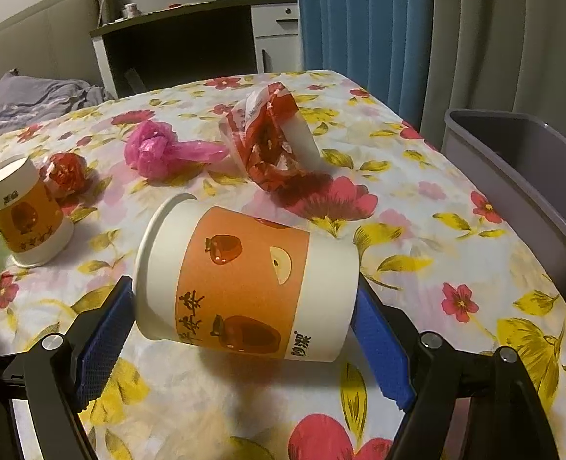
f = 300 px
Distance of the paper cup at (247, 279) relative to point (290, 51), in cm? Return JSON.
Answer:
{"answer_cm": 134.2}
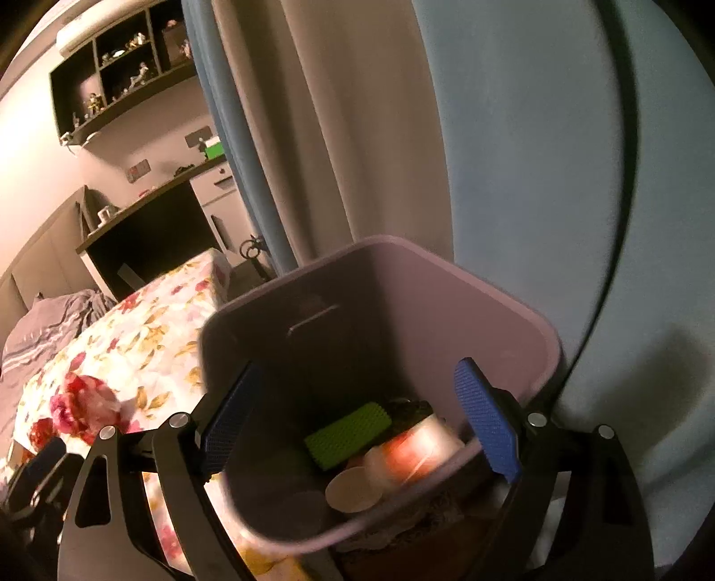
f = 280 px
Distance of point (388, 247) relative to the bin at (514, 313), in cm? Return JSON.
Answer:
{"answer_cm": 15.7}
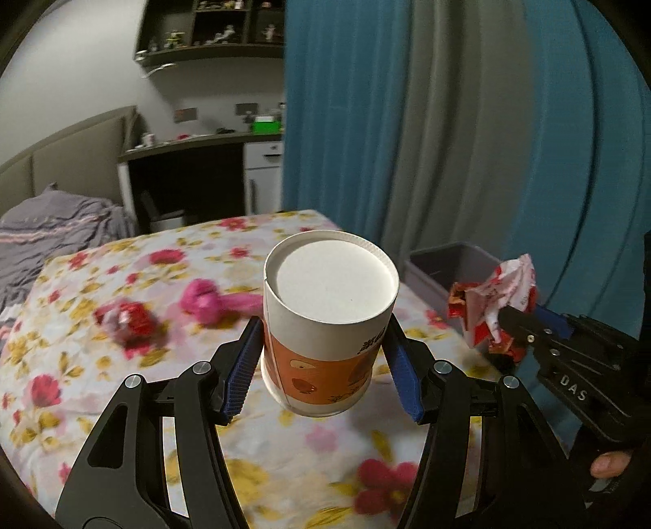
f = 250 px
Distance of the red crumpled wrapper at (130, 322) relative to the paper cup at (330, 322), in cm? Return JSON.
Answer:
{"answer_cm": 28.1}
